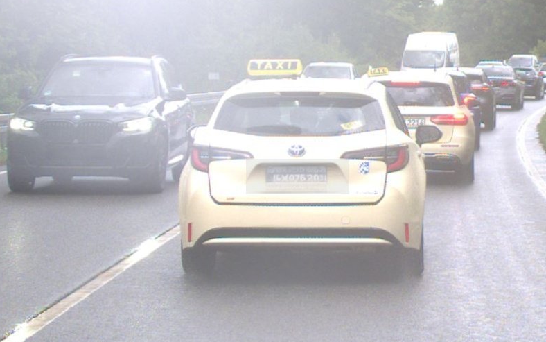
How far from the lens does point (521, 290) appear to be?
16.4 metres

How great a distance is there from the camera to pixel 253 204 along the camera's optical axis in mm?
16170

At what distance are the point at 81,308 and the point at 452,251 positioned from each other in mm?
5230

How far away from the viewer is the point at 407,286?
16622mm

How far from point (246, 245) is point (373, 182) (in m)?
0.97

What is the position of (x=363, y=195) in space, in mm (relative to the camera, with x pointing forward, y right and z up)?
(16116, 612, -161)

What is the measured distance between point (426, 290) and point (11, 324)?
11.0 ft

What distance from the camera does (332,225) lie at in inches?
633

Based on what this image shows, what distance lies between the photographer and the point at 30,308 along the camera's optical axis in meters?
15.1

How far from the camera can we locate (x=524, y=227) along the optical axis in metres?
22.5

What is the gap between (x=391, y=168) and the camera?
635 inches

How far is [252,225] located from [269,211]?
6.3 inches

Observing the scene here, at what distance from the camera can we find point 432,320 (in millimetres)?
14331

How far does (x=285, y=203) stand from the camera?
52.9ft

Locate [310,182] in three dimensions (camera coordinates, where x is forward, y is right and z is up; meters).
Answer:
(16.06, 0.25, -0.07)

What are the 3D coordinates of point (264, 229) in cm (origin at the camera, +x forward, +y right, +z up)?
(1610, -6, -39)
